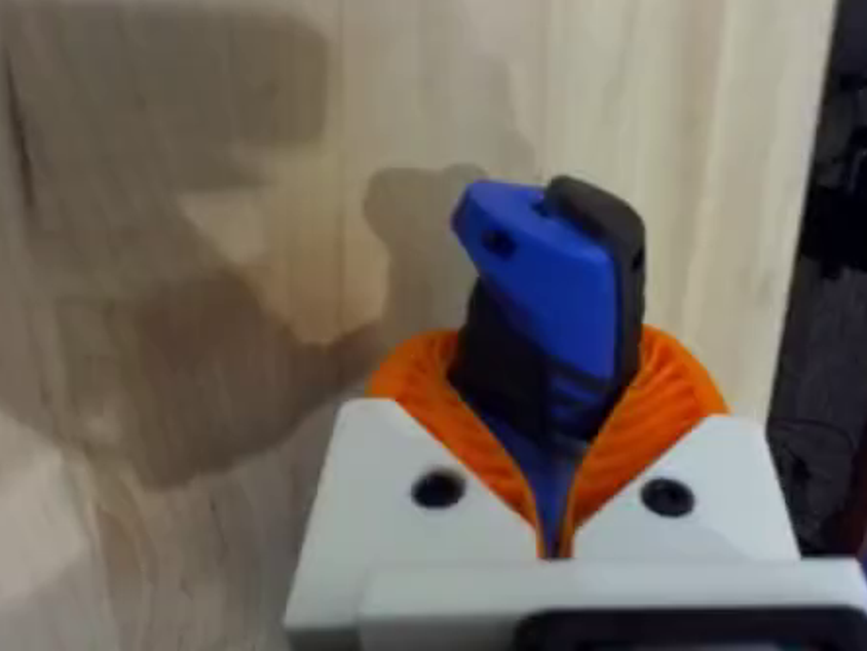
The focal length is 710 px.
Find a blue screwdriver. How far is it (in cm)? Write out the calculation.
Pixel: (550, 320)
Edges: (451, 363), (638, 368)
Apparent span = √((638 − 451)² + (368 − 363)²) = 187 px
True span ≈ 4.4 cm
Distance from the camera = focal length × true span / apparent span = 710 × 4.4 / 187 = 16.7 cm
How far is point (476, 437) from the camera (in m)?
0.142
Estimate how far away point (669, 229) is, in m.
0.292
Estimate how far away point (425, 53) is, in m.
0.186
